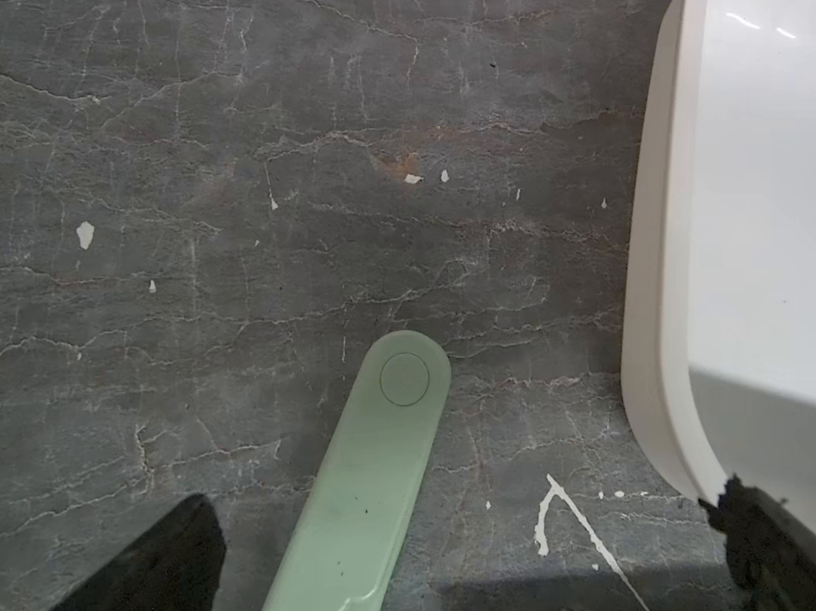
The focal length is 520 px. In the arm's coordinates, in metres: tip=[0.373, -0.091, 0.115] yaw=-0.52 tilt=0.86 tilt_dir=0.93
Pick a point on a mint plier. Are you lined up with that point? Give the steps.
Mint plier: pixel (369, 520)
Spot straight below the gripper: (437, 498)
Error right in the picture ≈ -0.023 m
Error up in the picture ≈ -0.004 m
Picture right, in the arm's axes = (cos(yaw), sin(yaw)) = (cos(-0.52), sin(-0.52)) = (0.868, -0.497)
Picture up, in the arm's axes = (-sin(yaw), cos(yaw)) = (0.497, 0.868)
Move = error right × picture right + error up × picture up = -0.023 × (0.868, -0.497) + (-0.004) × (0.497, 0.868) = (-0.022, 0.008) m
New position = tip + move = (0.373, -0.091) + (-0.022, 0.008) = (0.351, -0.083) m
Length of the move = √((-0.022)² + 0.008²) = 0.023 m
Lined up (within 0.02 m)? 0.023 ≥ 0.02, so no
